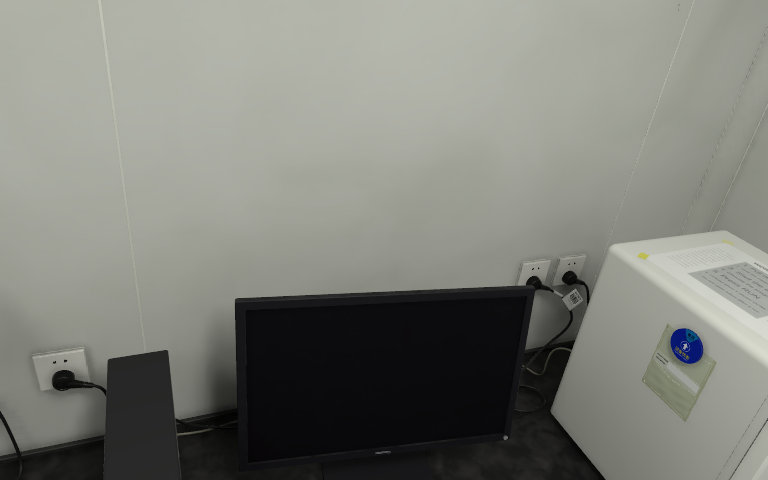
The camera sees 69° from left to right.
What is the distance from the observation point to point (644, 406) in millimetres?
1088

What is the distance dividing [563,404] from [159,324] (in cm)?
92.0

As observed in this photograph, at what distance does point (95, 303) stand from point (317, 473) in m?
0.559

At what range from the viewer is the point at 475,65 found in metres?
1.073

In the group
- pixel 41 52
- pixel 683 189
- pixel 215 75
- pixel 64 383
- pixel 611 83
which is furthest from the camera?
pixel 683 189

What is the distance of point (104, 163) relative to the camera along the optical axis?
2.985 ft

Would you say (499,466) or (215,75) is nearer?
(215,75)

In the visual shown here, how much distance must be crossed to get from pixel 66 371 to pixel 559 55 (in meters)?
1.148

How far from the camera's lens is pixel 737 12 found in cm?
125.2

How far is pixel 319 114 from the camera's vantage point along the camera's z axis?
1.005 meters

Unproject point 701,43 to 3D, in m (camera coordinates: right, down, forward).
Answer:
(0.717, -0.444, 1.258)

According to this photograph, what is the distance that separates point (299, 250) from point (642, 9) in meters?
0.865

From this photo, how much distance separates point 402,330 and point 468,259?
34.9 centimetres

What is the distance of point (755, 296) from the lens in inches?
39.86

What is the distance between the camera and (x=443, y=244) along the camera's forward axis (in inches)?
50.04

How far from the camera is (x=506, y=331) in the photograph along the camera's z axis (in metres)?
1.103

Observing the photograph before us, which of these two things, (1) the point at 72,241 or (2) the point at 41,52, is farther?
(1) the point at 72,241

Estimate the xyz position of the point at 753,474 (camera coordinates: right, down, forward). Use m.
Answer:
(0.592, 0.376, 0.893)

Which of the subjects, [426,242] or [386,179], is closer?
[386,179]

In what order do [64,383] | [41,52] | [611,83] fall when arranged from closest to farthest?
[41,52], [64,383], [611,83]

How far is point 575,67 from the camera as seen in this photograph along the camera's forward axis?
116.3 centimetres

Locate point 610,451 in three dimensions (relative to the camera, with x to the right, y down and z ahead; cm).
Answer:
(48.2, 45.0, 118.5)

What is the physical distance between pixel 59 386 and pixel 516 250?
1.022 m
